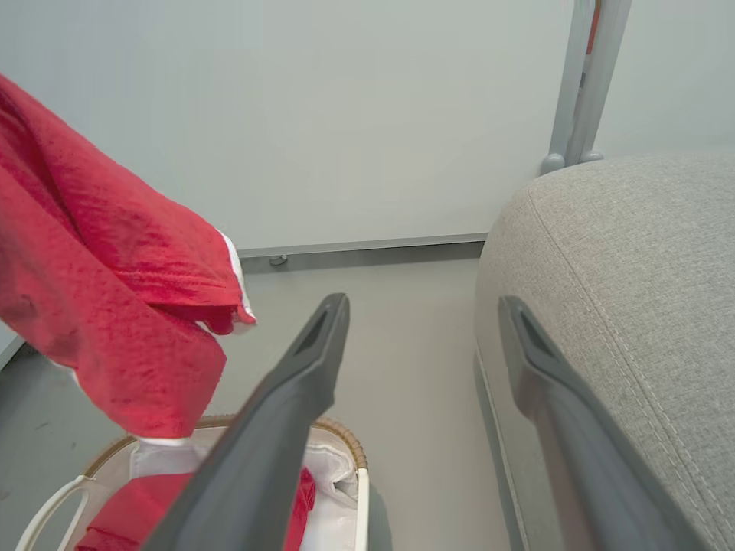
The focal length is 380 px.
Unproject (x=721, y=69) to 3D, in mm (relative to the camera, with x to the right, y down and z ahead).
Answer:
(559, -330, 516)

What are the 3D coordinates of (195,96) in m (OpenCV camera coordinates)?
(-0.266, -0.278, 0.605)

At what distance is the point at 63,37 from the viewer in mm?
557

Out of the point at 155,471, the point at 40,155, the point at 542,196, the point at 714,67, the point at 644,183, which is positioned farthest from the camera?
the point at 714,67

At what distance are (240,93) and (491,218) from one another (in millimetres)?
485

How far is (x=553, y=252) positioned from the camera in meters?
0.30

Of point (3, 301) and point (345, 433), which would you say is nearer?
point (3, 301)

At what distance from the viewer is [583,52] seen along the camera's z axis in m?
0.53

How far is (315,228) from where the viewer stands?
75.6 cm

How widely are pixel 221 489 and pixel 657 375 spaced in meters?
0.23

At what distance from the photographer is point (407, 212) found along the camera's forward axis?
721mm

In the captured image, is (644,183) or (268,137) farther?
(268,137)

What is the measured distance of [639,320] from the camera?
220mm

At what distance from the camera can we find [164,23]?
0.54m

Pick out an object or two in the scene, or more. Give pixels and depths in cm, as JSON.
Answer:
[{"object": "seat", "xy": [724, 306], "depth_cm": 20.0}, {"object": "basket", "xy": [337, 428], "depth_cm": 39.0}, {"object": "garment", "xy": [96, 291], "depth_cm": 17.6}]

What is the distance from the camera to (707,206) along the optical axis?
263 millimetres

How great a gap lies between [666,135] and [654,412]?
0.63 m

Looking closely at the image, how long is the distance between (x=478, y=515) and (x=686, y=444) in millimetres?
339
